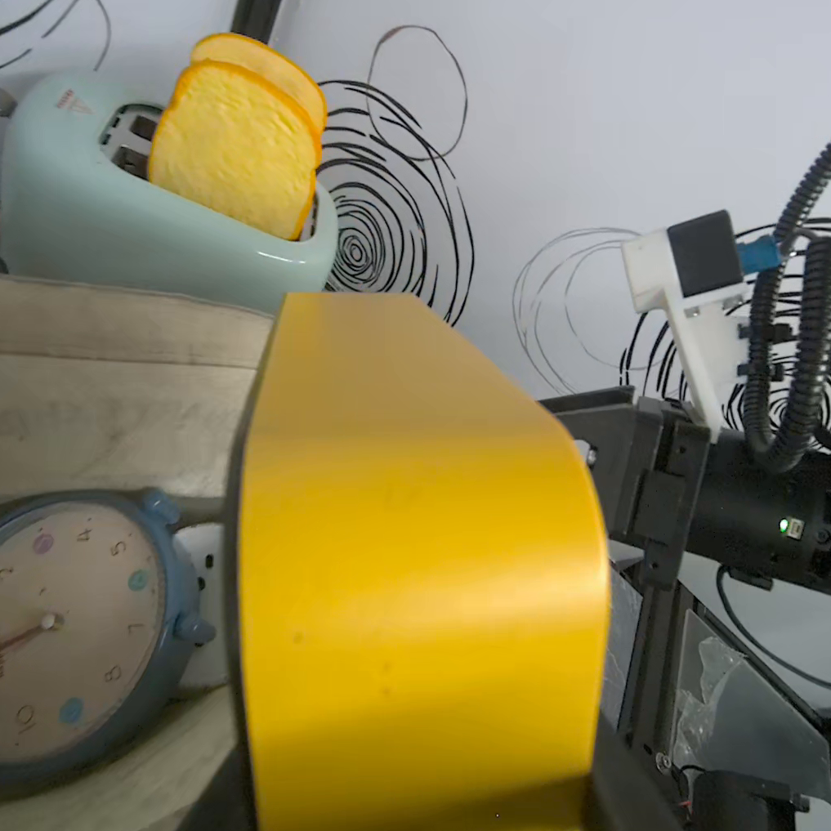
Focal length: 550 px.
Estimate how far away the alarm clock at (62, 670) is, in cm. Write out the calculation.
Physical span ~ 12.3 cm
Opposite edges: (12, 513), (91, 762)
Span in the image = sqrt((91 - 12)**2 + (762 - 513)**2) = 261 px
Depth = focal length * physical span / span in the image = 550 * 12.3 / 261 = 25.9 cm
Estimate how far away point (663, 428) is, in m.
0.213
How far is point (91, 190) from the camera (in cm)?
34.8
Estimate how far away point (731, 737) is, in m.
0.582
